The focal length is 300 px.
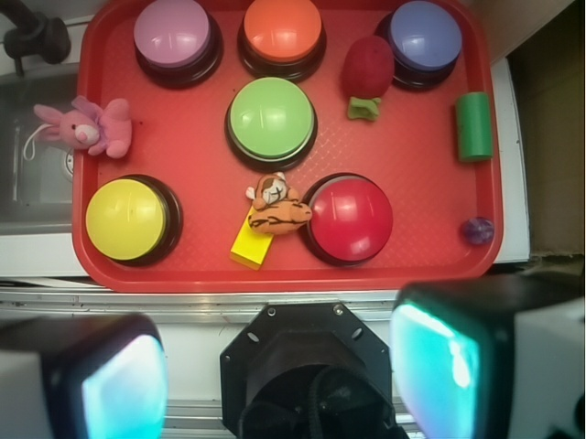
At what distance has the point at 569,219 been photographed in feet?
0.871

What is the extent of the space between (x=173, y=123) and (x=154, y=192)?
0.078 meters

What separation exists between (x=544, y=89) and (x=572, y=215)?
132 millimetres

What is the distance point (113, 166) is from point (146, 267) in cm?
10.4

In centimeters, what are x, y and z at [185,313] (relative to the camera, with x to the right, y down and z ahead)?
(-8.8, 8.4, 28.3)

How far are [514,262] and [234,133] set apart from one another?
0.306 metres

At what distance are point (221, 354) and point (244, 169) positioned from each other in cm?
17.2

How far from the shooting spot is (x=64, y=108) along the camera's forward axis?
11.62 inches

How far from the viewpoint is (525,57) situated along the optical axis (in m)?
0.296

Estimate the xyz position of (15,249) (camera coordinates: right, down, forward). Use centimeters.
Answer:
(-27.0, 2.6, 28.8)

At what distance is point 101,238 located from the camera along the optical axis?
0.828 ft

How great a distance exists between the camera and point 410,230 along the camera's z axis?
0.289 meters

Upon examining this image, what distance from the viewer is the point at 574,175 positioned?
0.258 m

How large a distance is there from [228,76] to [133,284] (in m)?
0.220

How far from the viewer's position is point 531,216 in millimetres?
297

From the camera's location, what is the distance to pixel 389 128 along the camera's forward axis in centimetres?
29.3

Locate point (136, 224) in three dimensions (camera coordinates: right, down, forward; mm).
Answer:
(-120, 1, 253)

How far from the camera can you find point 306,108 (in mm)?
258
